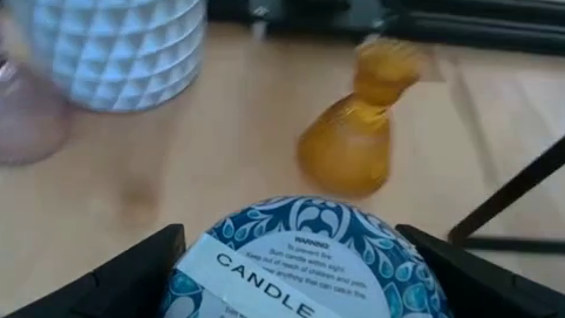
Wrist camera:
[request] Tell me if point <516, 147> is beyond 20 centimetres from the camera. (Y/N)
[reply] Y
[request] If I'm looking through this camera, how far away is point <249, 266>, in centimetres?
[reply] 7.7
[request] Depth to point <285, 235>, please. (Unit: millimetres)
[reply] 81
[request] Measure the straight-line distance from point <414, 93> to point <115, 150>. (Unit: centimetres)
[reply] 24.8
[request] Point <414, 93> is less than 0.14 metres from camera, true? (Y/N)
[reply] N
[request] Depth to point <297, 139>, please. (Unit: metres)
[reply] 0.286
